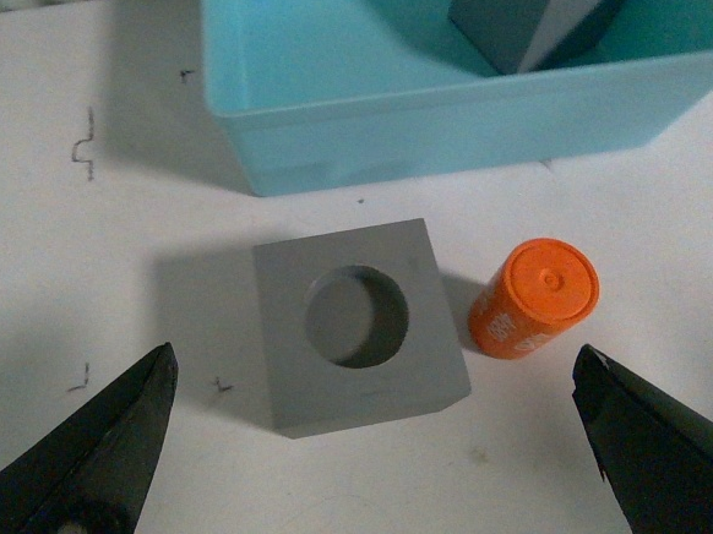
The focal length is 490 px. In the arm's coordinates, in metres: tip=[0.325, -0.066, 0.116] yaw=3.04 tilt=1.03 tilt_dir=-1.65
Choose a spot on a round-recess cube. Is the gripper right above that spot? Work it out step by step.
Round-recess cube: at (425, 350)
Going straight down, the gripper lands at: (340, 455)
Offset right in the image: about 0.037 m
Offset up in the image: about 0.037 m
Image right, in the arm's axes = (cos(yaw), sin(yaw)) = (cos(3.04), sin(3.04)) = (-0.995, 0.101)
Image up, in the arm's axes = (-sin(yaw), cos(yaw)) = (-0.101, -0.995)
Move = offset right * image right + offset up * image up = 0.037 * (-0.995, 0.101) + 0.037 * (-0.101, -0.995) = (-0.041, -0.033) m
Target = tip + move = (0.325, -0.066) + (-0.041, -0.033) = (0.284, -0.099) m
Length of the move = sqrt((-0.041)^2 + (-0.033)^2) = 0.053 m
Lined up (within 0.02 m)? 0.053 >= 0.02, so no
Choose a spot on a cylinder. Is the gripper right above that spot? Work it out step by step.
Cylinder: at (534, 298)
Going straight down, the gripper lands at: (340, 455)
Offset right in the image: about 0.090 m
Offset up in the image: about 0.062 m
Image right, in the arm's axes = (cos(yaw), sin(yaw)) = (cos(3.04), sin(3.04)) = (-0.995, 0.101)
Image up, in the arm's axes = (-sin(yaw), cos(yaw)) = (-0.101, -0.995)
Move = offset right * image right + offset up * image up = 0.090 * (-0.995, 0.101) + 0.062 * (-0.101, -0.995) = (-0.096, -0.053) m
Target = tip + move = (0.325, -0.066) + (-0.096, -0.053) = (0.229, -0.119) m
Length of the move = sqrt((-0.096)^2 + (-0.053)^2) = 0.110 m
Lined up (within 0.02 m)? 0.110 >= 0.02, so no
